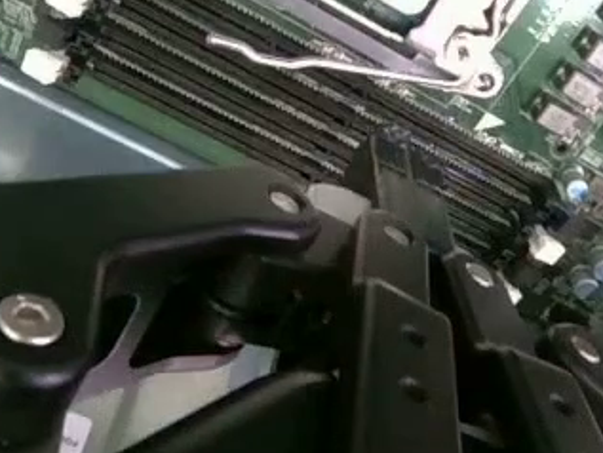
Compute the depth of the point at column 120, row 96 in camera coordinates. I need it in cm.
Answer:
21.6
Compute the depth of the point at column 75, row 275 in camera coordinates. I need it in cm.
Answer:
8.1
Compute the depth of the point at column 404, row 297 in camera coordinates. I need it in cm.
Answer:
9.9
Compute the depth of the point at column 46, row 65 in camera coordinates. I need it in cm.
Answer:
19.6
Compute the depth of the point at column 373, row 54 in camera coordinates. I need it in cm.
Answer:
20.5
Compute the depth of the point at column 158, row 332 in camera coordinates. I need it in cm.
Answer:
10.5
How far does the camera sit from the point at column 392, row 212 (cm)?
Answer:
13.1
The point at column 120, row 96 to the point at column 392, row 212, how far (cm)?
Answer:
11.3
